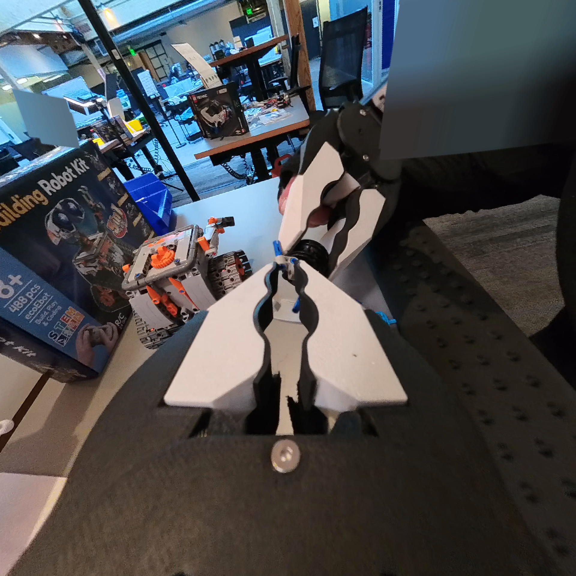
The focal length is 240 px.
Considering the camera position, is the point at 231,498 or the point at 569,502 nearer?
the point at 231,498

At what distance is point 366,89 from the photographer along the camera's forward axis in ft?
14.10

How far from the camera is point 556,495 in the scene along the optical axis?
0.490 feet

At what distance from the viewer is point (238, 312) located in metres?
0.09

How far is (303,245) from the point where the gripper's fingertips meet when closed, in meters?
0.03

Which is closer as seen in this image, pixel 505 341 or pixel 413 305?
pixel 505 341

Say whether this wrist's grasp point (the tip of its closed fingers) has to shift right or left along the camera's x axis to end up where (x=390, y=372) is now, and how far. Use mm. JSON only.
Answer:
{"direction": "right", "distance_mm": 30}

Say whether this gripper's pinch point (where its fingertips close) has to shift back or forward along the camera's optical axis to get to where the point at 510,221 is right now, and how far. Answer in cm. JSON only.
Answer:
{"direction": "forward", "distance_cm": 121.0}

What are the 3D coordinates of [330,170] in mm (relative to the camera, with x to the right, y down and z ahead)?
(33, -90, 185)

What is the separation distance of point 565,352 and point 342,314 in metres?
0.32

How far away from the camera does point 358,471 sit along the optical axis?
4.7 cm

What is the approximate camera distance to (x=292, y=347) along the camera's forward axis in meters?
0.29

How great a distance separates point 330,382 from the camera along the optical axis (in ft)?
0.22

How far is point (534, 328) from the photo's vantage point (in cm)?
95.6

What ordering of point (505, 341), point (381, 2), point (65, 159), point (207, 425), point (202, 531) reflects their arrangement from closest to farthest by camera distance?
point (202, 531), point (207, 425), point (505, 341), point (65, 159), point (381, 2)

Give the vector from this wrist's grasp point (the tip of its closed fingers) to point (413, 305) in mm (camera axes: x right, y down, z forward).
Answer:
(137, 35, 114)

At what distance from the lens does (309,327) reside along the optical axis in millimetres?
104

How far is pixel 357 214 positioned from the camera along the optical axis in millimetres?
195

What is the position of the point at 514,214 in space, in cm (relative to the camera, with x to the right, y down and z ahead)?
(130.2, -42.4, 139.0)

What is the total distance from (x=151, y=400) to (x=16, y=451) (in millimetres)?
410

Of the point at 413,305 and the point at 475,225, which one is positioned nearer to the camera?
the point at 413,305

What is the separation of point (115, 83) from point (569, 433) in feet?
12.94

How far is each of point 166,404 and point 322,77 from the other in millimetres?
2790

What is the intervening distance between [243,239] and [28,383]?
0.41 meters

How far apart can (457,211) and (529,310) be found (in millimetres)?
994

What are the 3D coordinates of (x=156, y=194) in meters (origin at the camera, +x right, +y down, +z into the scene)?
(-0.371, -0.264, 0.682)

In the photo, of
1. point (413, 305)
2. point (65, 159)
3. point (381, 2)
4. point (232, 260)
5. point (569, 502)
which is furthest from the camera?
point (381, 2)
